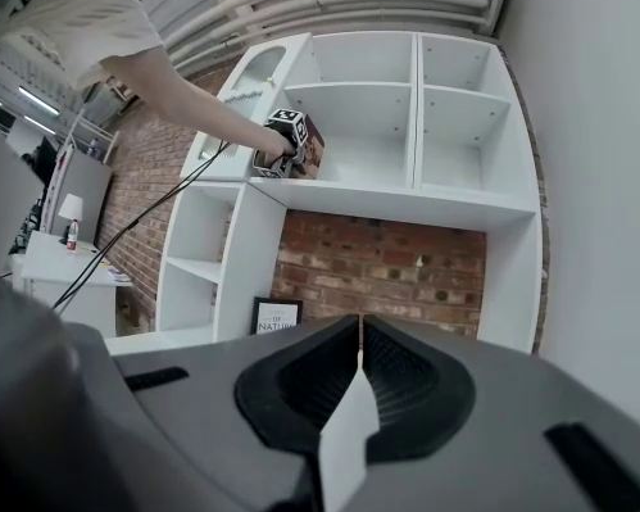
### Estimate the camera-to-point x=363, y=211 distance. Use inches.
It's roughly 21.7 inches from the lens.

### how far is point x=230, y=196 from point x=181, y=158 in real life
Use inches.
I'd say 36.3 inches.

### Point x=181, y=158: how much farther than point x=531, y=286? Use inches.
Point x=181, y=158 is 33.0 inches farther back.

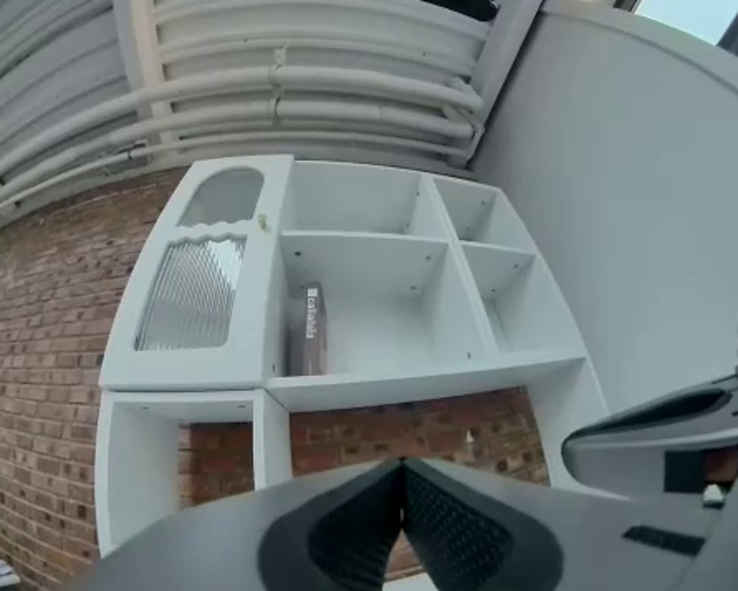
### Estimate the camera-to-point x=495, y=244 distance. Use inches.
It's roughly 32.1 inches from the lens.

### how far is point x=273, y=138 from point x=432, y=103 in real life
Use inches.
I'd say 34.6 inches.

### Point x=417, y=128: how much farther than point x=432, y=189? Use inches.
Point x=417, y=128 is 18.1 inches farther back.

